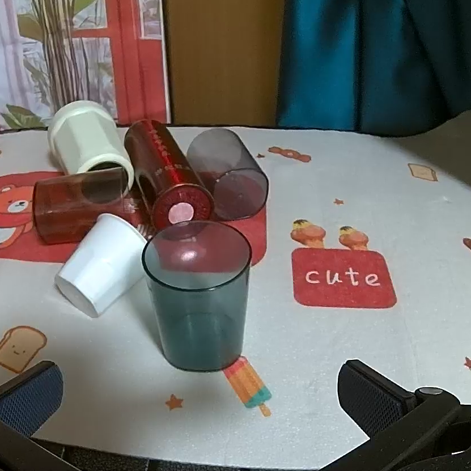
If a vertical crop line were drawn between the small white cup located at (102,264) and the smoky grey cup located at (226,173), which side, left or right, should you keep to retain the smoky grey cup located at (226,173)?
right
To keep the brown translucent cup located at (79,211) from colliding with the blue-grey translucent cup located at (197,299), which sideways direction in the image should it not be moved, left or right?
right
Would a gripper entering from the right border of the photo reach the small white cup located at (102,264) sooner than one entering from the left border?
no
In a NumPy image array indexed as img[row, col] with row 0 at the top, is the row index of the dark red cup located at (166,179) larger than that of the blue-grey translucent cup located at (197,299)?
no
Which way should the wrist camera pan, left or right, to push the white printed cloth located at (390,220) out of the image soonest?
left
If you cut the photo in half but wanted to keep the part of the white printed cloth located at (390,220), which half would you keep, left or right?
right
